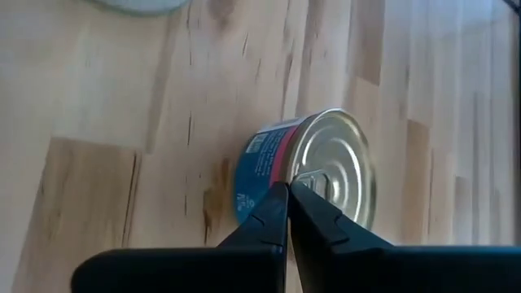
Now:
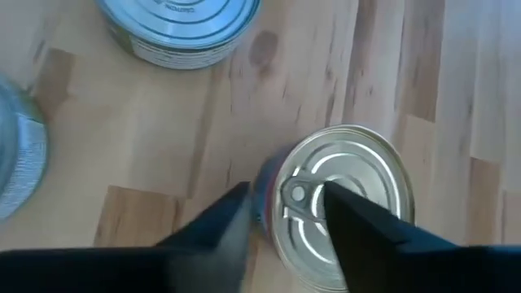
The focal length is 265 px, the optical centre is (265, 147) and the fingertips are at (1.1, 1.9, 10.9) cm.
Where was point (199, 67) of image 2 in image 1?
[155, 10]
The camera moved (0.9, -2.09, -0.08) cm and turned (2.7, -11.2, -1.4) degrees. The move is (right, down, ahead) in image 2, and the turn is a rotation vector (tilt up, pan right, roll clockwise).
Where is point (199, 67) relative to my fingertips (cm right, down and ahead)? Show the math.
In image 1: (155, 10)
Lens distortion: small
Corrected for the turn = (155, 10) rotated by (-2.7, 11.2, 1.4) degrees = (216, 31)
Parallax in y = 31 − 67 = -36 px
Pixels from centre = 31 − 147 = -116 px
Depth = (focal length × move down − pixels from centre × move ahead) / parallax = (265 × (-2.09) − (-116) × (-0.08)) / (-36) = (-553.85 − 9.28) / (-36) = -563.13 / (-36) = 15.6 cm
Right of the camera = (x − centre x) × depth / focal length = (199 − 265) × 15.6 / 265 = -3.9 cm
Down from the camera = (y − centre y) × depth / focal length = (67 − 147) × 15.6 / 265 = -4.7 cm
From the fingertips = (right, down, depth) − fingertips = (-3.9, -4.7, 15.6) − (1.1, 1.9, 10.9) = (-5.0, -6.6, 4.7) cm
Is that point where the fingertips would close? no
